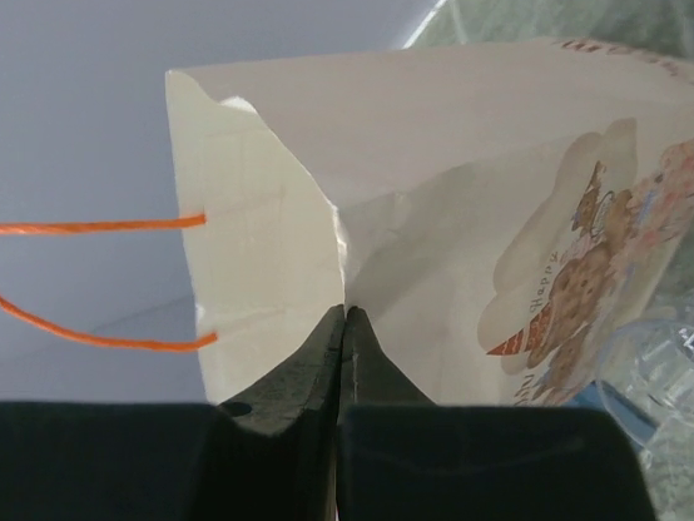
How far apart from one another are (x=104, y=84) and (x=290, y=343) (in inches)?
9.05

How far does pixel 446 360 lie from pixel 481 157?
0.07m

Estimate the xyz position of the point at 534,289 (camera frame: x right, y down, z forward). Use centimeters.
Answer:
(7.1, 1.1, 18.4)

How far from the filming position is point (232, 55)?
1.195 ft

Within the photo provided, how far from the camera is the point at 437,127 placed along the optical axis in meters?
0.15

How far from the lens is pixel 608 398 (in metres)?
0.38

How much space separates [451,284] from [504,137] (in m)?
0.05

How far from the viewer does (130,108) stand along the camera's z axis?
36.7 centimetres

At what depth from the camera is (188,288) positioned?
0.85 meters

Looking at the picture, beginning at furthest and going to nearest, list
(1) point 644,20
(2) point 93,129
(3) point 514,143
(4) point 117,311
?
(4) point 117,311, (2) point 93,129, (1) point 644,20, (3) point 514,143

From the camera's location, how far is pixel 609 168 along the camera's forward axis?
18.0cm

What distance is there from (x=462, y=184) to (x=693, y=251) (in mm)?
253

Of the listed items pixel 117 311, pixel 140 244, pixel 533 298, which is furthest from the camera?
pixel 117 311

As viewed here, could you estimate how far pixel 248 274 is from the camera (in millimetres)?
232

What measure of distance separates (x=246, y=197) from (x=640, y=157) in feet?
0.54

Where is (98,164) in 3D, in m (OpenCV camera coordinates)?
(-0.206, -0.080, 0.413)

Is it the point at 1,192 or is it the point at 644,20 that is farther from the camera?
the point at 1,192

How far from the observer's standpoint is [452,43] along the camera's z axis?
0.41 m

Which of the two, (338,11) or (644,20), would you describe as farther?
(338,11)

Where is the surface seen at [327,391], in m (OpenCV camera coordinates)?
(-0.003, 0.022, 0.085)

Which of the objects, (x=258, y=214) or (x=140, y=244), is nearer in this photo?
(x=258, y=214)

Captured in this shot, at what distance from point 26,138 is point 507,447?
40.3 cm

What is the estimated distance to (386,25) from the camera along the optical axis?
412mm
